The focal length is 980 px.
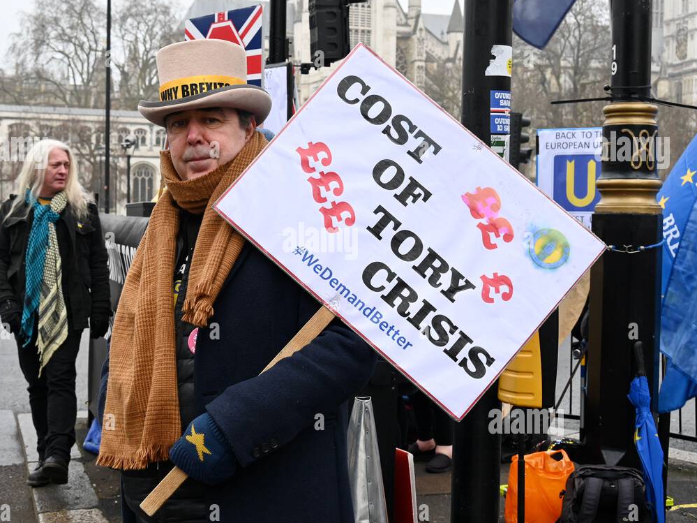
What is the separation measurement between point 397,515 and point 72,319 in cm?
285

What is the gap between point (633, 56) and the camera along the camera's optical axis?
14.4ft

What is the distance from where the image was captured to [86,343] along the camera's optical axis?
12.0m

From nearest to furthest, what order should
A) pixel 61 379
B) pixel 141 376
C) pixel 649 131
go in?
1. pixel 141 376
2. pixel 649 131
3. pixel 61 379

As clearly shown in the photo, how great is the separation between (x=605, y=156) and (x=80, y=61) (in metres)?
66.4

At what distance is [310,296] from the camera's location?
2.49 metres

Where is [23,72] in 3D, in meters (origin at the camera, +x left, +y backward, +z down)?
(23.11, -68.84, -13.44)

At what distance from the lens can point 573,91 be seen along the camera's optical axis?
183ft

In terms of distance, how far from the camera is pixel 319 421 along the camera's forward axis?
239cm

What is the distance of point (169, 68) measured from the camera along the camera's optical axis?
107 inches

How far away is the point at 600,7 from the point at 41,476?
56455mm

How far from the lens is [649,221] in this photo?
175 inches

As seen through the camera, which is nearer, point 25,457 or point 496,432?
point 496,432

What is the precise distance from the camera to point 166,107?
253 cm

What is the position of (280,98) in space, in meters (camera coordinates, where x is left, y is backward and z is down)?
(0.47, -6.73, -1.12)

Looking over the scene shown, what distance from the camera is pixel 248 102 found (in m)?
2.57

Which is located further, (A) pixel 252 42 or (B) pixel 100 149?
(B) pixel 100 149

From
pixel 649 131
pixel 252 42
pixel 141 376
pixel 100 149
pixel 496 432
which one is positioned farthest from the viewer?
pixel 100 149

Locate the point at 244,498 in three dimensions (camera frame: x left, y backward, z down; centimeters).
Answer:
(25, -235, 57)

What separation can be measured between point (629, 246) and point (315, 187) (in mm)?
2356

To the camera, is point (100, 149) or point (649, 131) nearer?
point (649, 131)

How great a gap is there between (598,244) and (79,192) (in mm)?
3771

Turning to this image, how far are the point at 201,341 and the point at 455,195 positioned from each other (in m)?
0.77
